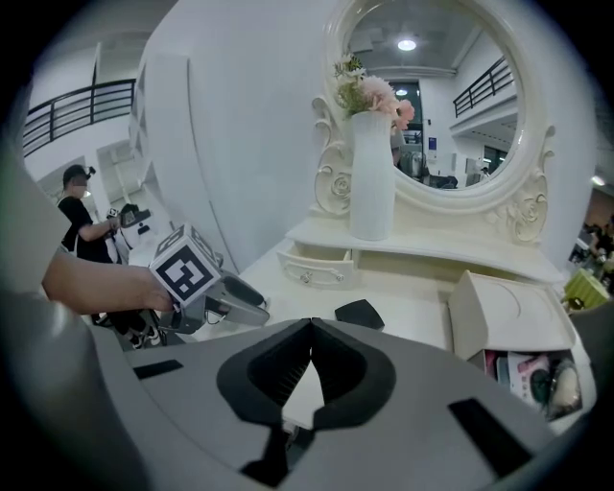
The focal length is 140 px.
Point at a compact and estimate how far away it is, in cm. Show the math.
Pixel: (360, 314)
Edges: (339, 307), (380, 316)
Size in pixels = √((380 − 339)² + (316 − 307)²) = 42 px
Actual size ≈ 6.9 cm
Distance = focal length × actual size / size in pixels = 140 × 6.9 / 42 = 23.0 cm
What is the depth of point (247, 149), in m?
0.448
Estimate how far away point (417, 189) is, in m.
0.265
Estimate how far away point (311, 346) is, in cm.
9.4
